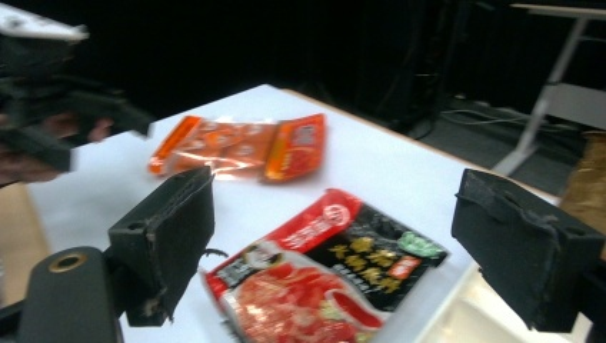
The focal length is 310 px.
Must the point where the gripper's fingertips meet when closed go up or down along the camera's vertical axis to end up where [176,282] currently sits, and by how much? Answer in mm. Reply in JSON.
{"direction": "down", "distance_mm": 20}

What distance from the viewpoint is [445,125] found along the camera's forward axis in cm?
188.1

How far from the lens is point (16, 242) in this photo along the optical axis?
1.250 feet

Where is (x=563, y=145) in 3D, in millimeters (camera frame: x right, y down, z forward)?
(1403, -139, 1654)

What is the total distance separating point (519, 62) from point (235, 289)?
2172 millimetres

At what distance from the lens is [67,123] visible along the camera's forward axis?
322mm

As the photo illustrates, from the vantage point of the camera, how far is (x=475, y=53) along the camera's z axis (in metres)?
1.950

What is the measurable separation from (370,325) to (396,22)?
4.807 feet

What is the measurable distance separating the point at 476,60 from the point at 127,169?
2.143 meters

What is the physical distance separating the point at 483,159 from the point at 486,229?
5.712ft

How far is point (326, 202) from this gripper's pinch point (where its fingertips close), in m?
0.263

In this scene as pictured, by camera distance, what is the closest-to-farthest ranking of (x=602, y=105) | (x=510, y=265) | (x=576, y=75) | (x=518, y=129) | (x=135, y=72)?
(x=510, y=265), (x=135, y=72), (x=602, y=105), (x=576, y=75), (x=518, y=129)

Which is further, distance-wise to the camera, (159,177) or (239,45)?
(239,45)

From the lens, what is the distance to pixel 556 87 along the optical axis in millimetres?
1361

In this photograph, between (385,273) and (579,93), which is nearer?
(385,273)

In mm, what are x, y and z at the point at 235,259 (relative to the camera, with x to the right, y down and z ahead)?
(-64, 84, 296)

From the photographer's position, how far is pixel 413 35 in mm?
1406

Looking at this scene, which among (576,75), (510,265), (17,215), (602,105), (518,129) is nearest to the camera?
(510,265)

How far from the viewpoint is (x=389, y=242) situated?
33.0 cm

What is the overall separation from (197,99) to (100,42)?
41.1 cm

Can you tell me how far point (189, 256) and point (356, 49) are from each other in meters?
1.563

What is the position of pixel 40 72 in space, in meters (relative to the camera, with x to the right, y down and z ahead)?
(-0.240, -0.091, 0.283)

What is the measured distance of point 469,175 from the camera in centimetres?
8.7

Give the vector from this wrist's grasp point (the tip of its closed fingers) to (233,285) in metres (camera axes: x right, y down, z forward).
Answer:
(-0.068, 0.093, 0.157)

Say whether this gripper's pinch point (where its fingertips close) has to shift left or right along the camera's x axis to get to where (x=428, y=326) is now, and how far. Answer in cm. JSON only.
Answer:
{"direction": "right", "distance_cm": 8.2}

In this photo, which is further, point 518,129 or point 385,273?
point 518,129

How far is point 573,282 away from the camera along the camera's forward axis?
0.064 meters
